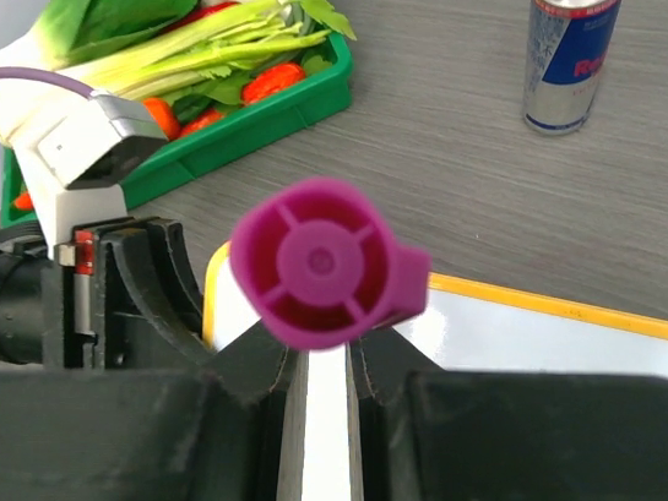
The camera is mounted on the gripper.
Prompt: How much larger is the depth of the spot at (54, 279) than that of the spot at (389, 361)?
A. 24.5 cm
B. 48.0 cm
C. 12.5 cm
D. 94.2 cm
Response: C. 12.5 cm

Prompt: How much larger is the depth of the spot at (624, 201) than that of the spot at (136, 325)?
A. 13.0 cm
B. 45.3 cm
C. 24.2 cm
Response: A. 13.0 cm

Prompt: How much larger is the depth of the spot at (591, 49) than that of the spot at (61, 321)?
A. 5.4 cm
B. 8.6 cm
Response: B. 8.6 cm

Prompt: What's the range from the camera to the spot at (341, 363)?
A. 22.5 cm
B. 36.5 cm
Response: A. 22.5 cm

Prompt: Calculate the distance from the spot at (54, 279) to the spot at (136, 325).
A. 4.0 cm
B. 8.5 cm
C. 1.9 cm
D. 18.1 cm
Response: A. 4.0 cm

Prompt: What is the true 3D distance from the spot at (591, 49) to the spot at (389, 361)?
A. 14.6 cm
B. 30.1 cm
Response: B. 30.1 cm

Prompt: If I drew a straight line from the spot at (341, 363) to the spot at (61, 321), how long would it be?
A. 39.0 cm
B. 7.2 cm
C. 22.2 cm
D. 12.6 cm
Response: D. 12.6 cm

